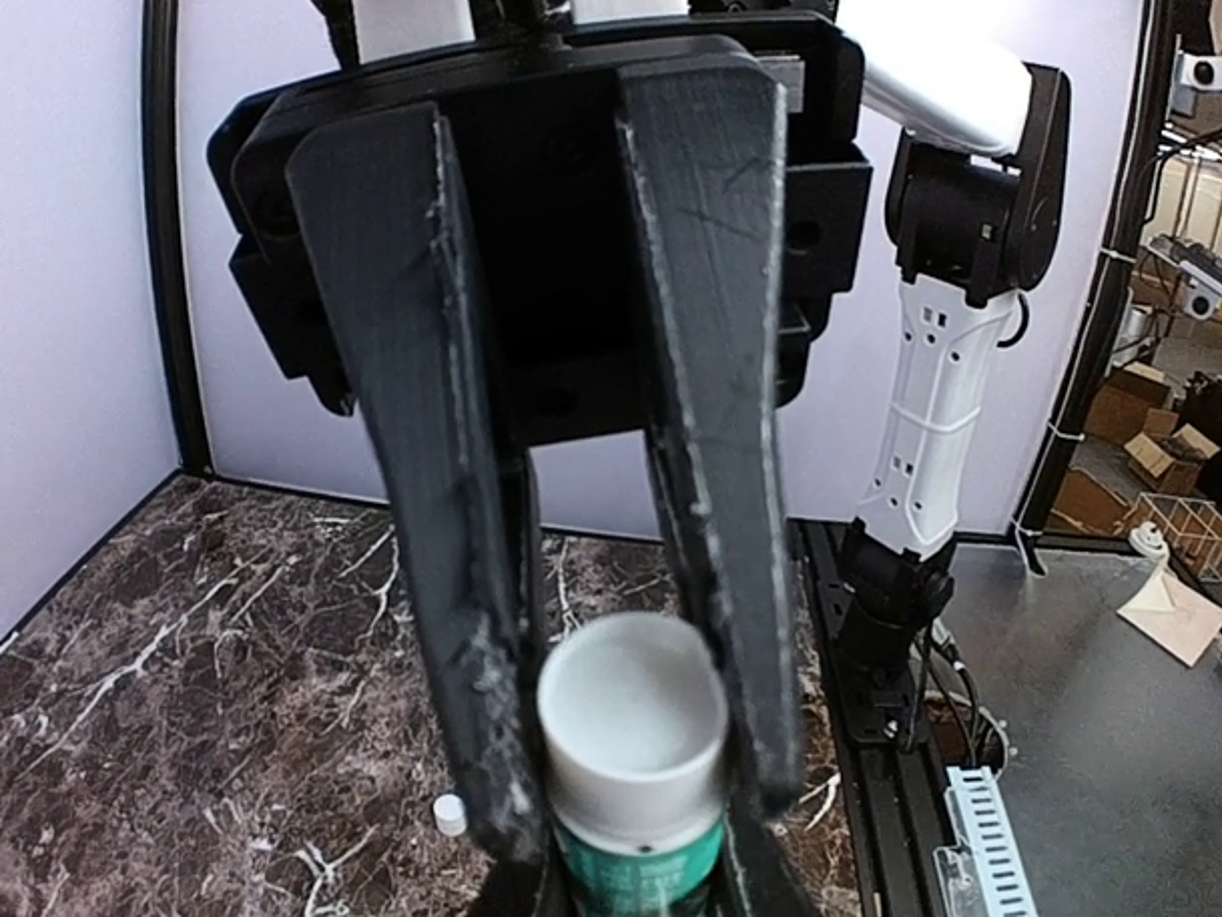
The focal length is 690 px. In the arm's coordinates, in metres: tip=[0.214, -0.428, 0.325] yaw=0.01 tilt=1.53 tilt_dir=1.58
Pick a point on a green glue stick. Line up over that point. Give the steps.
Green glue stick: at (631, 727)
Spot straight below the gripper: (642, 803)
Offset right in the image: about -0.005 m
Offset up in the image: about -0.020 m (as if seen from straight overhead; perspective puts the point's pixel above the landing spot)
Image right, in the arm's axes = (cos(yaw), sin(yaw)) = (cos(0.01), sin(0.01)) = (1.000, 0.010)
Image up, in the arm's axes = (-sin(yaw), cos(yaw)) = (-0.010, 1.000)
Move = offset right * image right + offset up * image up = -0.005 * (1.000, 0.010) + (-0.020) * (-0.010, 1.000) = (-0.005, -0.020) m
Target = tip + move = (0.214, -0.428) + (-0.005, -0.020) = (0.209, -0.448) m
Distance to move = sqrt((-0.005)^2 + (-0.020)^2) = 0.021 m
Lined up to begin with (within 0.02 m)? 0.021 >= 0.02, so no
